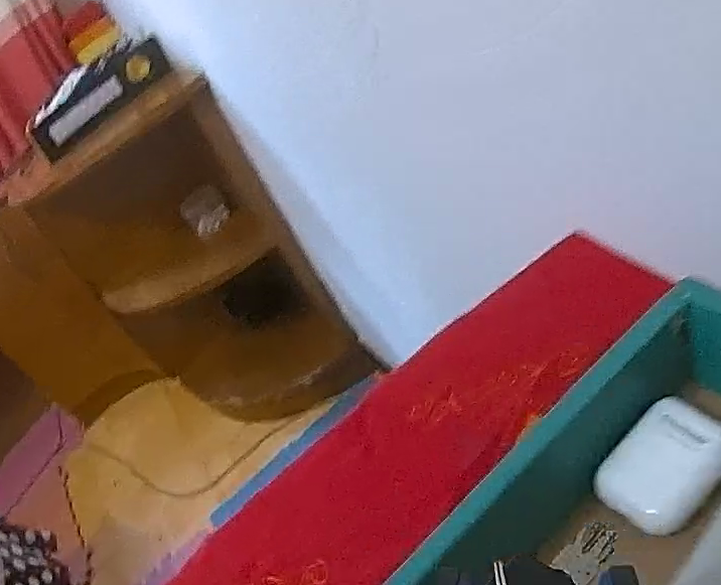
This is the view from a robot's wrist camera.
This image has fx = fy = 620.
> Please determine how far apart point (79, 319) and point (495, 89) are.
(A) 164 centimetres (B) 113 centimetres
(A) 164 centimetres
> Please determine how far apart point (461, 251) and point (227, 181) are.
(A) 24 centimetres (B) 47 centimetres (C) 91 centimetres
(C) 91 centimetres
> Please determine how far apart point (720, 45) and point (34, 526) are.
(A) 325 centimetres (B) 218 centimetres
(B) 218 centimetres
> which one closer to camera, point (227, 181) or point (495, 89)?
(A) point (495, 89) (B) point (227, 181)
(A) point (495, 89)
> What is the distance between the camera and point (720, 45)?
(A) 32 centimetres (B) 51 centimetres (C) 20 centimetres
(C) 20 centimetres
